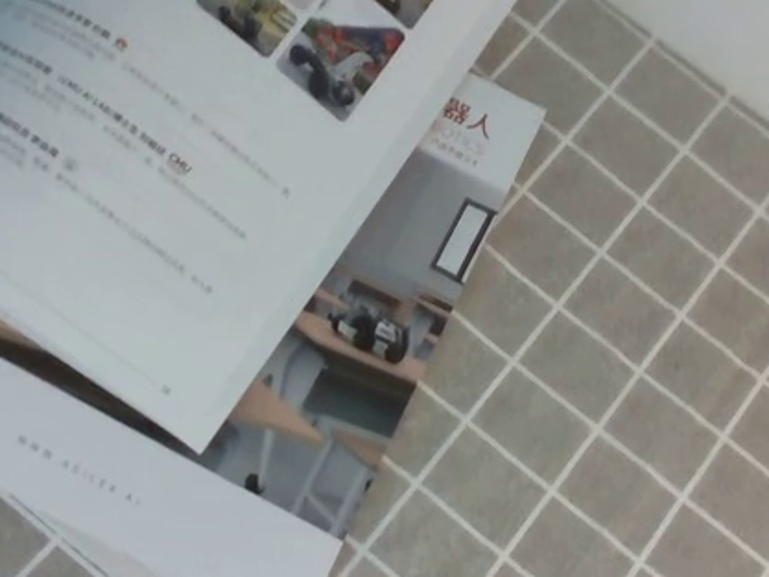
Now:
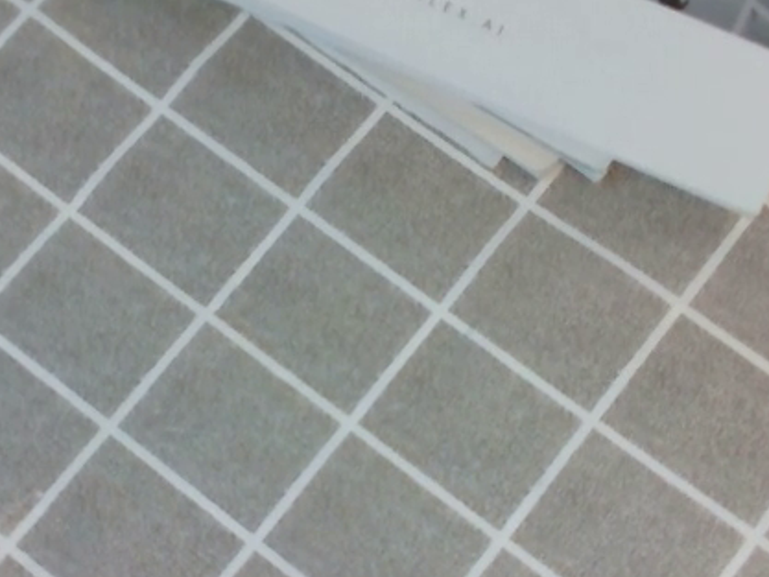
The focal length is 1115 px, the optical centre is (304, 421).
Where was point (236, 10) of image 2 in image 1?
out of view
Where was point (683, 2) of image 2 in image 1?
[260, 489]
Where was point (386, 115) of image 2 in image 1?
[56, 548]
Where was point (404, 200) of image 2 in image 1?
out of view
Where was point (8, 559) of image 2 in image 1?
out of view
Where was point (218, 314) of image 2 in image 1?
out of view
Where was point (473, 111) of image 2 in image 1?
[117, 553]
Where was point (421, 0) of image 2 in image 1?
[86, 475]
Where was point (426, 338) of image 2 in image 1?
out of view
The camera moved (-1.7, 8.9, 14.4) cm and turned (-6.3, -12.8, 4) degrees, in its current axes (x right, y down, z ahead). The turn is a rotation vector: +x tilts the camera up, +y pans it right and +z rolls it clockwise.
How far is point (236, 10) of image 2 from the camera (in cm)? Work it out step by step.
In image 1: out of view, so can't triangulate
Estimated depth ≈ 31.6 cm
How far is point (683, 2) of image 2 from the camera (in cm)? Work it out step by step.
In image 1: (260, 489)
Lens distortion: small
With the camera's turn undone = (260, 489) rotated by (6.3, 12.8, -4) degrees = (512, 360)
Parallax in y = 360 − 2 = 358 px
Pixels from centre = 360 − 421 = -61 px
Depth = (focal length × move down − pixels from centre × move ahead) ÷ parallax = (1115 × 8.9 − (-61) × 14.4) ÷ 358 = (9923.5 − (-878.4)) ÷ 358 = 10801.9 ÷ 358 = 30.2 cm
